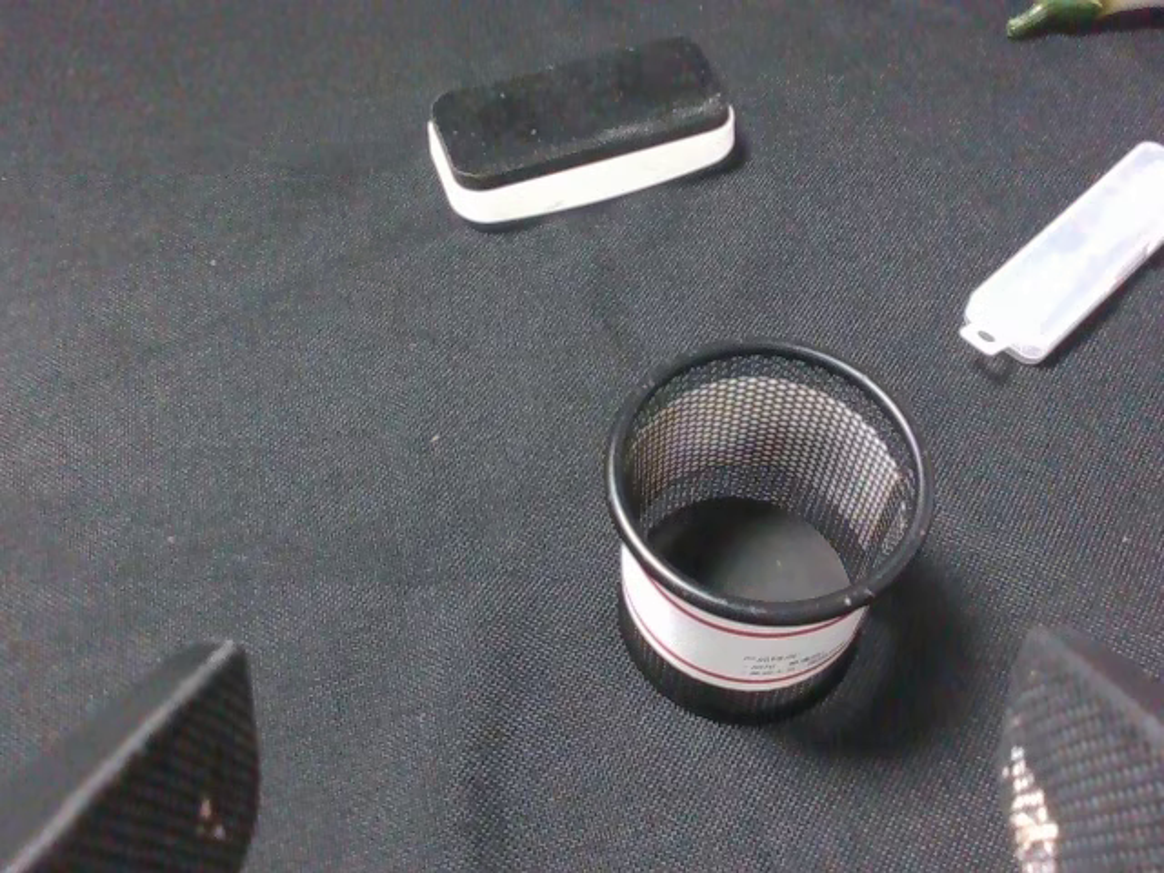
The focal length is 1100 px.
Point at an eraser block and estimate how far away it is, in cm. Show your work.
Location: (608, 126)
Endpoints: (436, 168), (724, 96)
Size in the image = √((724 - 436)² + (168 - 96)²) = 297 px
Real size ≈ 12.5 cm
Depth = focal length × real size / size in the image = 1100 × 12.5 / 297 = 46.3 cm
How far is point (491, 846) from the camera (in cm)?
33.1
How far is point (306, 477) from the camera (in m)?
0.406
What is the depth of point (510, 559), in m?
0.384
